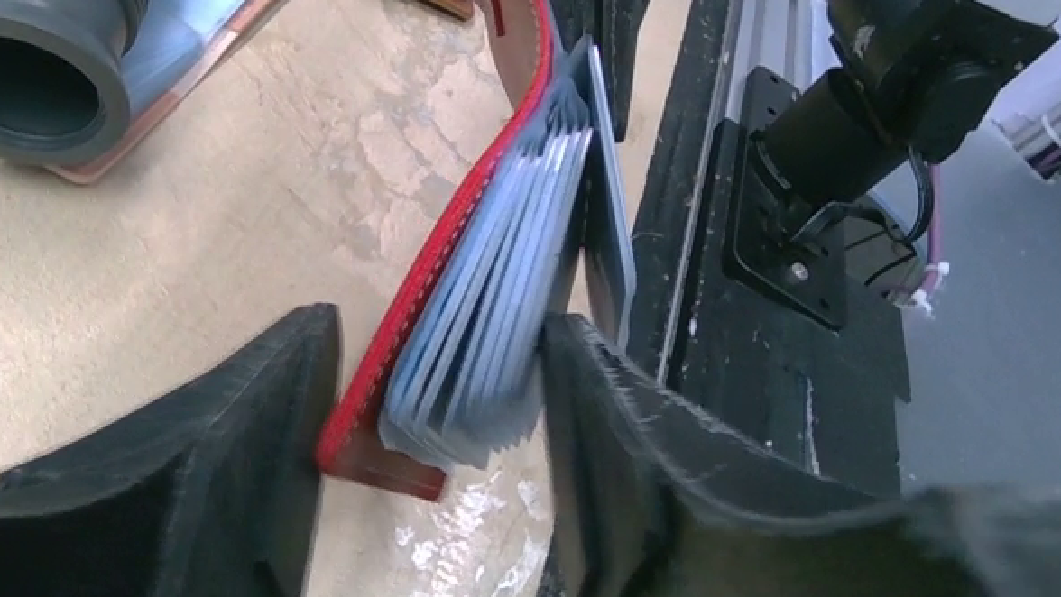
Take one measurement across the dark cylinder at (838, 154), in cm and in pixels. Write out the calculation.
Physical size ≈ 5.9 cm
Edges: (795, 102), (867, 190)
Apparent size = sqrt((867 - 795)^2 + (190 - 102)^2) = 114 px
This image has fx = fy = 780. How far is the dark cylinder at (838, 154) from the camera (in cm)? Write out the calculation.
Depth = focal length * physical size / apparent size = 780 * 5.9 / 114 = 40.4 cm
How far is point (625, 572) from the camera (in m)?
0.076
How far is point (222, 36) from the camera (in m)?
0.318
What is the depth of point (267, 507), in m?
0.100
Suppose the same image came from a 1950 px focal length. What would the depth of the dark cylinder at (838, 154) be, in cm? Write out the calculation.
Depth = focal length * physical size / apparent size = 1950 * 5.9 / 114 = 100.9 cm
